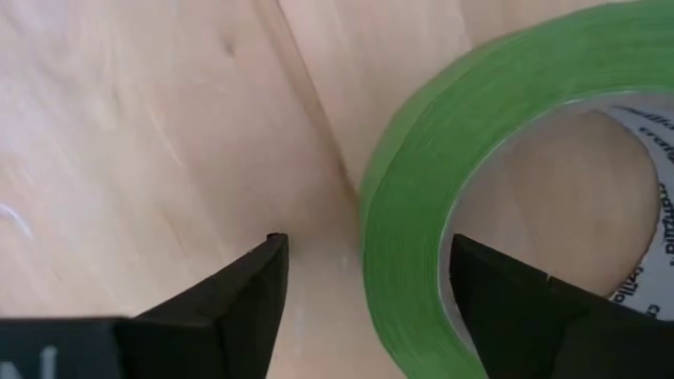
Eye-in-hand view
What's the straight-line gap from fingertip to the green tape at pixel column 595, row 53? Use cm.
7.8 centimeters
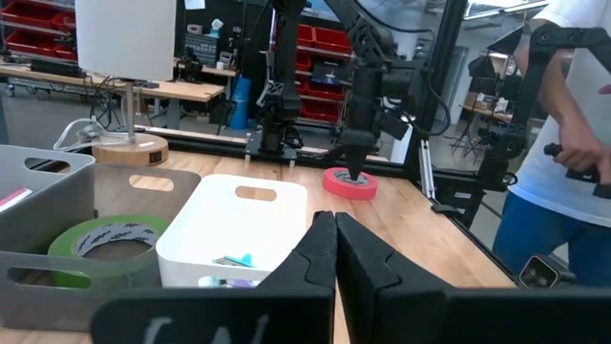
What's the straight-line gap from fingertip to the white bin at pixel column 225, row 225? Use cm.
33.8 centimeters
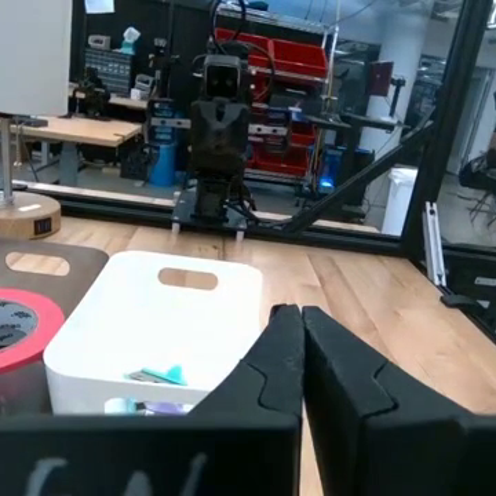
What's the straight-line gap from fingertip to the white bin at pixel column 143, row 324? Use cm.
33.8 centimeters
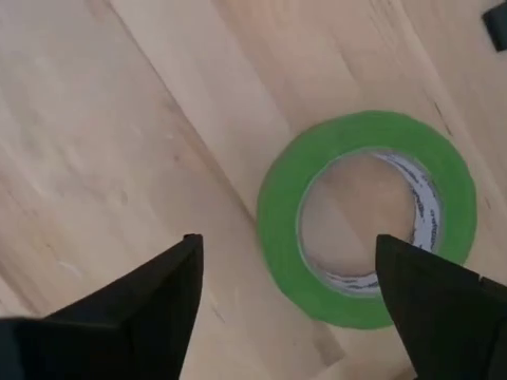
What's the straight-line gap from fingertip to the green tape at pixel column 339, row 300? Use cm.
10.4 centimeters
